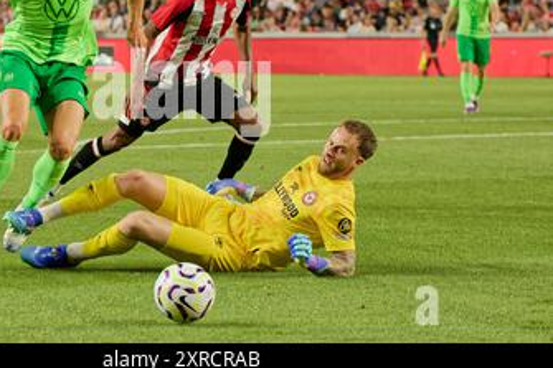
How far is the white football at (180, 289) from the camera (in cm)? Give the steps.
Edge pixels: (153, 293), (216, 293)
Physical span ≈ 28.8 cm
Apparent span = 216 - 153 = 63 px
Focal length ≈ 1490 px
Depth = focal length · physical span / apparent span = 1490 · 28.8 / 63 = 681.1 cm
